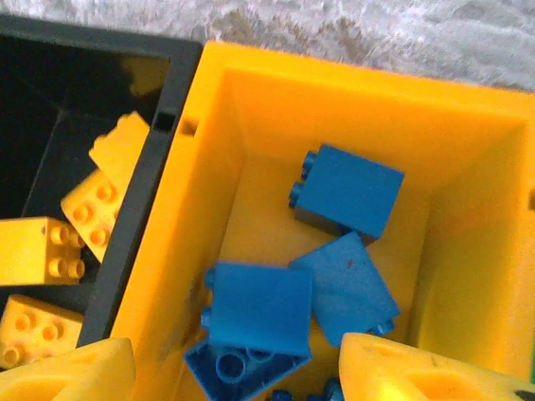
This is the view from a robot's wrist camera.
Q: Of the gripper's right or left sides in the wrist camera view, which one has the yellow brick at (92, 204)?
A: left
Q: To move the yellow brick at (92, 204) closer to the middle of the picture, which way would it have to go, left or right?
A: right
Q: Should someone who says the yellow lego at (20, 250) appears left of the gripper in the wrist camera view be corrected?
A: no
